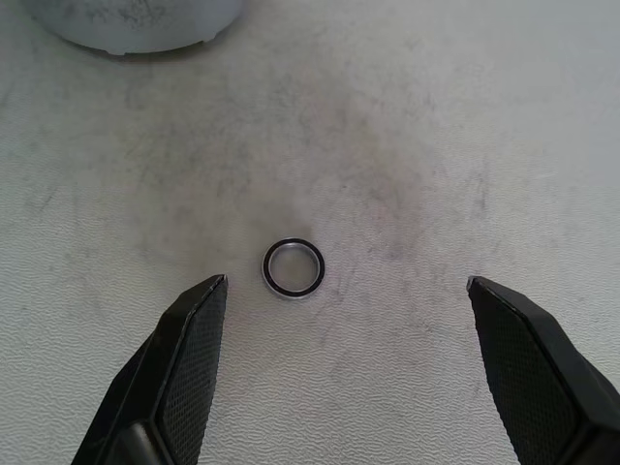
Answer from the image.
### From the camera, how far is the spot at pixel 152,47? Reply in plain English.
Along the camera's viewing axis, the spot at pixel 152,47 is 14cm out.

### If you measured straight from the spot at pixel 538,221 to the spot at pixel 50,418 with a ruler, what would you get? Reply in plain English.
A straight line from the spot at pixel 538,221 to the spot at pixel 50,418 would be 18cm long.

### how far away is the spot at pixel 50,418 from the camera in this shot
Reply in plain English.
In camera coordinates, the spot at pixel 50,418 has a depth of 11cm.

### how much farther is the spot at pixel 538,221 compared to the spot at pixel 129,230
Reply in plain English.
From the viewpoint, the spot at pixel 538,221 is farther than the spot at pixel 129,230 by approximately 2cm.

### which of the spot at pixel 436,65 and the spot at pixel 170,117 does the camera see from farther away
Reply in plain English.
Of the spot at pixel 436,65 and the spot at pixel 170,117, the one with the larger depth is the spot at pixel 436,65.

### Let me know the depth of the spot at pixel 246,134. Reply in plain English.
The camera sees the spot at pixel 246,134 at a depth of 15cm.

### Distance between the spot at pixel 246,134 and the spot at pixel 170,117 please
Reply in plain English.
The distance of the spot at pixel 246,134 from the spot at pixel 170,117 is about 3cm.

